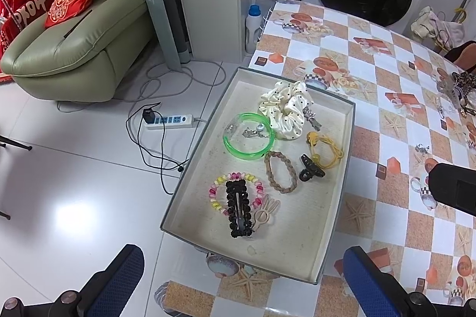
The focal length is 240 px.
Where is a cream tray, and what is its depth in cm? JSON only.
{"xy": [289, 246], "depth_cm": 30.8}
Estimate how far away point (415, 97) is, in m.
0.407
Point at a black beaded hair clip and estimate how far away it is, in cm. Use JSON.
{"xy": [238, 206], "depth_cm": 31.4}
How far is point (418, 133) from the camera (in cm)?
37.5
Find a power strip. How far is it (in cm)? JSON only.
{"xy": [176, 120], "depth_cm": 101.4}
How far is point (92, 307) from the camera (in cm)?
6.2
